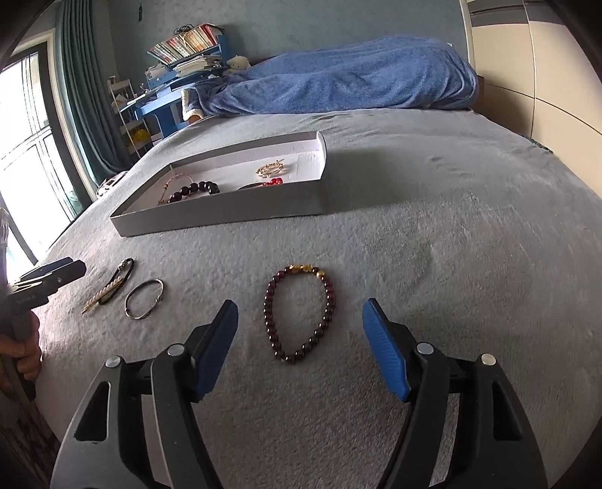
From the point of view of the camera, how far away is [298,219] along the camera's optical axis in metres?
0.22

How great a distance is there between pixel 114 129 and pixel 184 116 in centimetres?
127.8

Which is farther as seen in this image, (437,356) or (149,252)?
(149,252)

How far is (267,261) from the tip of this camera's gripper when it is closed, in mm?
66

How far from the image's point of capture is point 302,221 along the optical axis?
0.721 ft

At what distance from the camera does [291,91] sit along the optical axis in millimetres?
848

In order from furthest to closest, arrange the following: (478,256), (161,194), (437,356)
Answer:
(161,194)
(478,256)
(437,356)

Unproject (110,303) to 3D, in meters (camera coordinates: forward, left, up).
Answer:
(0.172, 0.189, -0.057)

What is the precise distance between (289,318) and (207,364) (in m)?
0.07

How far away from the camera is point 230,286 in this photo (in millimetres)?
170

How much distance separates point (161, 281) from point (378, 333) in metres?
0.19

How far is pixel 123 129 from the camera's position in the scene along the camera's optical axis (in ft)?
4.94

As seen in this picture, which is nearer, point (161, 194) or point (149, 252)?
point (149, 252)

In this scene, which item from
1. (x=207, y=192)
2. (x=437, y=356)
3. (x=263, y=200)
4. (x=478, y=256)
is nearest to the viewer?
(x=437, y=356)

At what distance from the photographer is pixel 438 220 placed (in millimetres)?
189

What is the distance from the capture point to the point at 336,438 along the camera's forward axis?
0.08 meters

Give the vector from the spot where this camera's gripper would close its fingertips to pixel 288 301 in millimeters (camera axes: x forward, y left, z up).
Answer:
(23, 8, 0)

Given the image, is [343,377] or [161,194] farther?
[161,194]

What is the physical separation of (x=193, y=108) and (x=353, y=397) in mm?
1232

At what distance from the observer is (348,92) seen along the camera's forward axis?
78.2cm

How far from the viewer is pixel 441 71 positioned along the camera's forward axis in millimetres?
579

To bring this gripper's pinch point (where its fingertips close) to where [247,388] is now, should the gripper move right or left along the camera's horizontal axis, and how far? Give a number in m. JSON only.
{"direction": "left", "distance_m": 0.029}

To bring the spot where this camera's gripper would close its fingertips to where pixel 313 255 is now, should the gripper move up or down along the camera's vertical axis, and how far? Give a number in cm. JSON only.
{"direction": "up", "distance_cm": 3.0}

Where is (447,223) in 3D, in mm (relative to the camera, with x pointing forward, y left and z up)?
(184, -139, 21)

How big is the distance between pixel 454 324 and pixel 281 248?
14.4 cm

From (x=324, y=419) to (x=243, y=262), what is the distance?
0.14m

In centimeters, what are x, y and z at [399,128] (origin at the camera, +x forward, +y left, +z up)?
(46.4, -24.1, 28.4)
